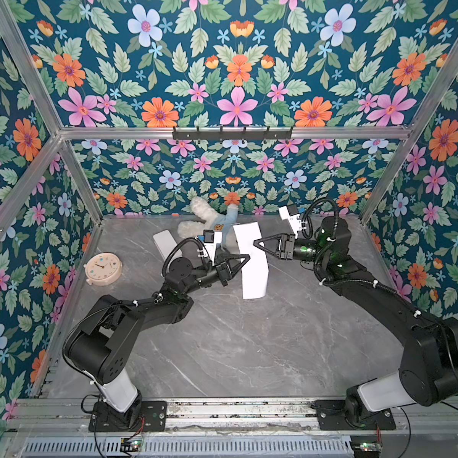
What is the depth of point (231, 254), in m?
0.76
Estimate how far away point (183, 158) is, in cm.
104.4
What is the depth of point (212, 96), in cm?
86.5
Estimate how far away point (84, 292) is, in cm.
101.7
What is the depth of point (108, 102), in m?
0.88
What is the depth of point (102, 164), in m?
1.06
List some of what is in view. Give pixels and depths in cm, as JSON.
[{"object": "beige round clock", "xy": [102, 268], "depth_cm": 102.4}, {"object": "black hook rail", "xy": [198, 135], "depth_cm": 93.5}]
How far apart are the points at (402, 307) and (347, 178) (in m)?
0.73
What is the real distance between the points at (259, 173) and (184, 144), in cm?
30.9
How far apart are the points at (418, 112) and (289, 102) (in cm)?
41.9
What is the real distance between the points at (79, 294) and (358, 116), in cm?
113.6
